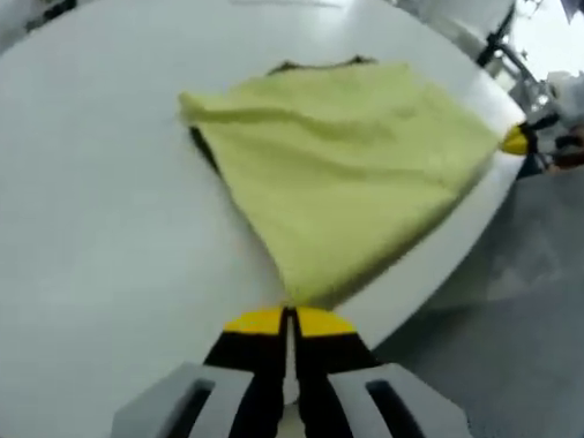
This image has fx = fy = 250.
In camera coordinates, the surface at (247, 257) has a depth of 15.4 centimeters.
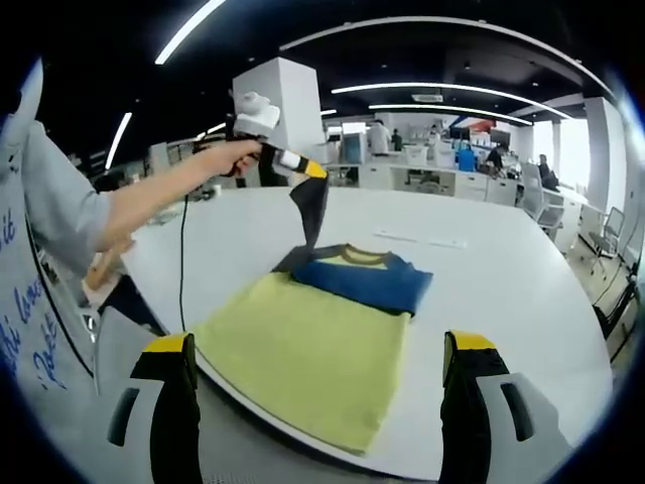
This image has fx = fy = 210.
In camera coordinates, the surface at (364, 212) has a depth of 85.4 centimeters.
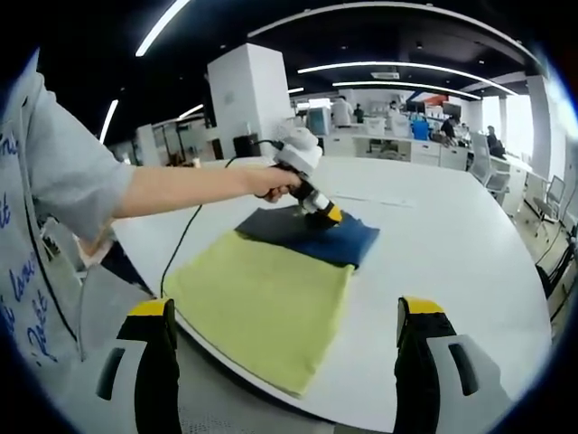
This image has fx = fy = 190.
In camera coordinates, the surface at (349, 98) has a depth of 548.8 centimeters.
